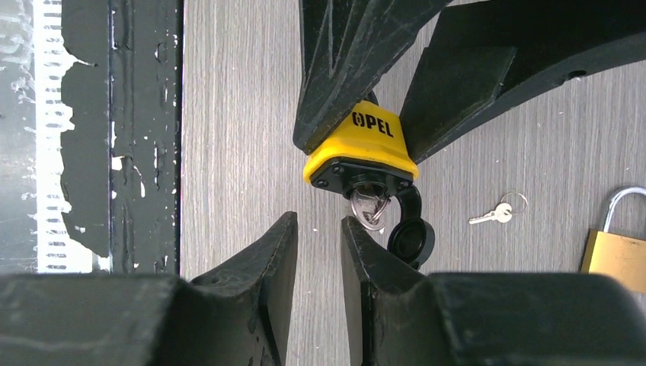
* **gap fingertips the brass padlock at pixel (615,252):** 330 mm.
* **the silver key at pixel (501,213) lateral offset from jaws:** 176 mm right.
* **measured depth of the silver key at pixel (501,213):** 322 mm.
